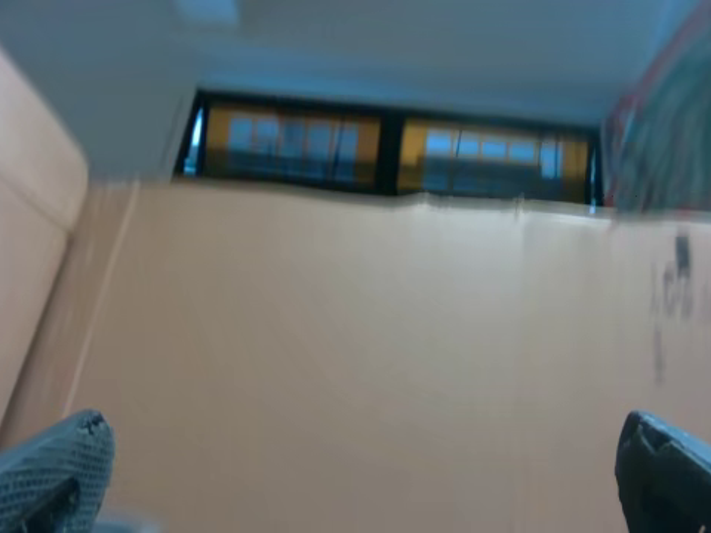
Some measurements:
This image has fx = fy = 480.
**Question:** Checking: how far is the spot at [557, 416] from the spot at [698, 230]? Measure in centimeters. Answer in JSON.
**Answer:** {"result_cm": 36.3}

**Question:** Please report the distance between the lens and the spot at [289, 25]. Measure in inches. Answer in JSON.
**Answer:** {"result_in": 93.5}

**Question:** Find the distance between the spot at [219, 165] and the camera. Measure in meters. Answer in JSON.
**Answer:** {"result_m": 2.697}

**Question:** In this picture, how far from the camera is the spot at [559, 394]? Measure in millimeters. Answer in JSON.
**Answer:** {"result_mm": 667}

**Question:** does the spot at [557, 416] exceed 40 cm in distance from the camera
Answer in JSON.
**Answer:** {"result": true}

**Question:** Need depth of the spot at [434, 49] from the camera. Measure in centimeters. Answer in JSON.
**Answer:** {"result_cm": 238.8}

